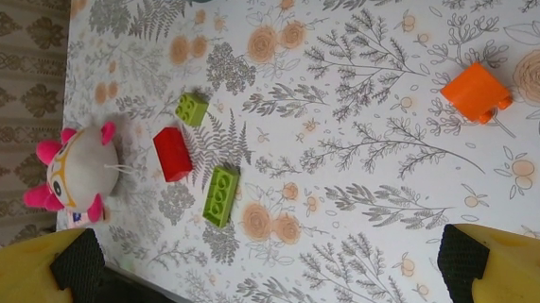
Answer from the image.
(1) To grab the orange plastic brick at (x=475, y=92) from the side while staying clear of the green lego at (x=222, y=187), approach from its left or right side, camera's view?
Solution: right
(2) If columns are counted from the image's left edge, is the green brick at (x=191, y=109)'s column number minus the orange plastic brick at (x=475, y=92)'s negative or positive?
Solution: negative
(3) Suppose the image is mirrored top-to-bottom; is the green lego at (x=222, y=187) then positioned lower in it than the orange plastic brick at (x=475, y=92)?
Solution: no
(4) Suppose a depth-based mist overlay is applied to the picture. Which of the orange plastic brick at (x=475, y=92) or the green brick at (x=191, y=109) would be hidden more by the mist?
Solution: the green brick
